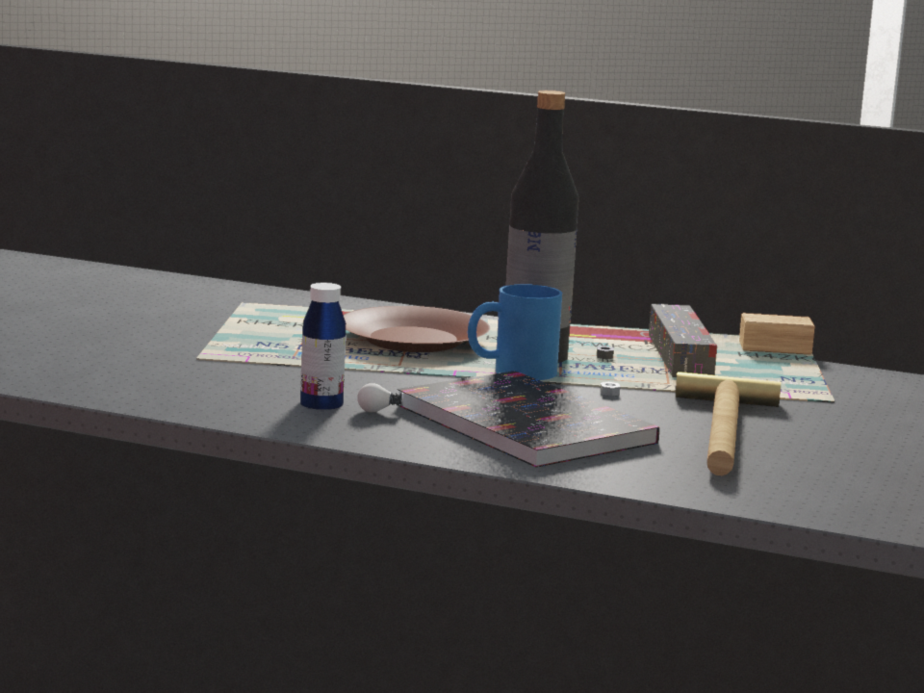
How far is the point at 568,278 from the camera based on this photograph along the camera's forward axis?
6.689ft

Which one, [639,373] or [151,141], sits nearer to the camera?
[639,373]

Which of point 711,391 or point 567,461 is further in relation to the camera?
point 711,391

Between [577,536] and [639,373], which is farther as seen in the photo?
[577,536]

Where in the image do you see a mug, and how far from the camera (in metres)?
[523, 330], 1.965 metres

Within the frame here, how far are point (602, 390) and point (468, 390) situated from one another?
160 millimetres

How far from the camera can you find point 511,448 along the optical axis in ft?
5.659

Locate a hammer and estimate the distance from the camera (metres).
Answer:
(726, 409), 1.825 metres

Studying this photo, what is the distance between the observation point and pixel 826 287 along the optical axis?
246.5cm

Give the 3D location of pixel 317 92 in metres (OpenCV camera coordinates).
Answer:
(-0.212, -0.372, 2.663)

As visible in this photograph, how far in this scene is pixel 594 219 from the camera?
2.559m

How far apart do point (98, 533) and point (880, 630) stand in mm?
1257

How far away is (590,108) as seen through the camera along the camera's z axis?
2525mm

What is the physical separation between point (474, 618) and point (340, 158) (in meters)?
0.724

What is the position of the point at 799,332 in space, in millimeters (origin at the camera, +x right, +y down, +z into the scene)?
(398, -16, 2145)

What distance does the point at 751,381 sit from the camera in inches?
76.07

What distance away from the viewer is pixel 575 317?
2601mm

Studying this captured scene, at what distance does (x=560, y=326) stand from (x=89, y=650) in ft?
4.381

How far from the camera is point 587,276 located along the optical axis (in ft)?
8.466
